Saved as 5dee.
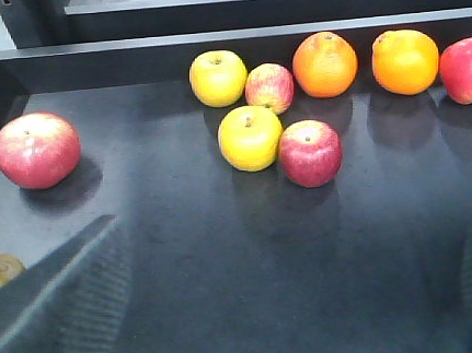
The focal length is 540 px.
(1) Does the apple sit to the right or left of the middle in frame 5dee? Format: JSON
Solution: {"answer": "right"}
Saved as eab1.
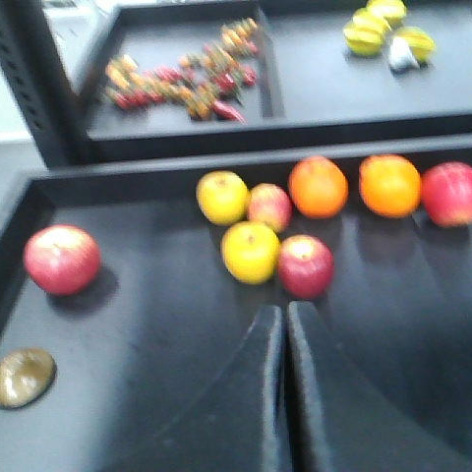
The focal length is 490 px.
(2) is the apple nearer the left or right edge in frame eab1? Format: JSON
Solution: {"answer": "left"}
